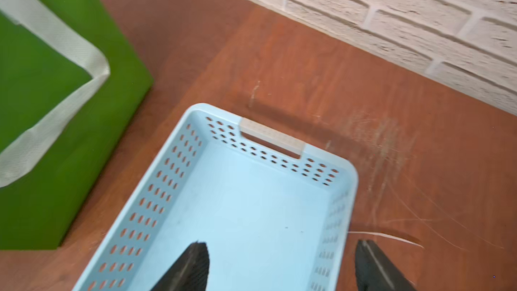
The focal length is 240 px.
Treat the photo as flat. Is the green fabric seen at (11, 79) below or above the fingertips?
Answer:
Above
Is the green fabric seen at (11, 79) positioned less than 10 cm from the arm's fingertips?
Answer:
No
